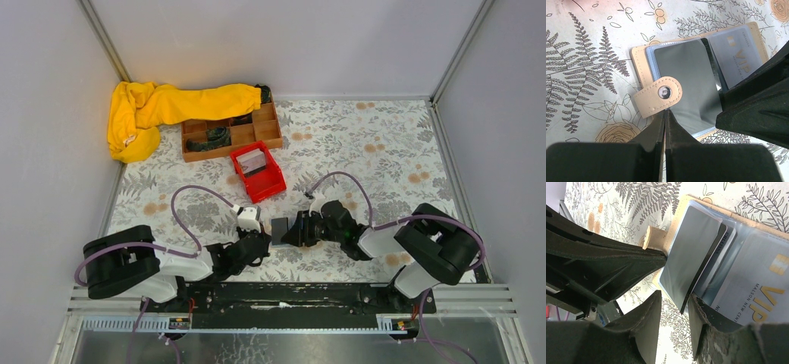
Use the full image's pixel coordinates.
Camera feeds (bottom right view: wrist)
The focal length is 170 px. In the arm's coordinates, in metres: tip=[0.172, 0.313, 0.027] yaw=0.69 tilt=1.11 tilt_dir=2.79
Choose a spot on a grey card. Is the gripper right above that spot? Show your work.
Grey card: pixel (691, 253)
Spot straight below the gripper: (683, 293)
Gap right in the picture ≈ 0.011 m
Gap up in the picture ≈ 0.037 m
Picture right, in the arm's axes = (cos(yaw), sin(yaw)) = (cos(0.69), sin(0.69)) = (0.771, 0.637)
Picture up, in the arm's axes = (-sin(yaw), cos(yaw)) = (-0.637, 0.771)
Move = gap right × picture right + gap up × picture up = 0.011 × (0.771, 0.637) + 0.037 × (-0.637, 0.771) = (-0.015, 0.036) m
New position = tip + move = (0.172, 0.313) + (-0.015, 0.036) = (0.157, 0.349) m
Distance to move = √((-0.015)² + 0.036²) = 0.039 m
Lined up (within 0.02 m)? 0.039 ≥ 0.02, so no
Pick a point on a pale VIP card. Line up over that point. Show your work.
Pale VIP card: pixel (771, 291)
Spot straight below the gripper: (683, 293)
Gap right in the picture ≈ 0.076 m
Gap up in the picture ≈ 0.007 m
Picture right, in the arm's axes = (cos(yaw), sin(yaw)) = (cos(0.69), sin(0.69)) = (0.771, 0.637)
Picture up, in the arm's axes = (-sin(yaw), cos(yaw)) = (-0.637, 0.771)
Move = gap right × picture right + gap up × picture up = 0.076 × (0.771, 0.637) + 0.007 × (-0.637, 0.771) = (0.054, 0.054) m
New position = tip + move = (0.172, 0.313) + (0.054, 0.054) = (0.226, 0.367) m
Distance to move = √(0.054² + 0.054²) = 0.076 m
Already lined up (within 0.02 m)? 0.076 ≥ 0.02, so no
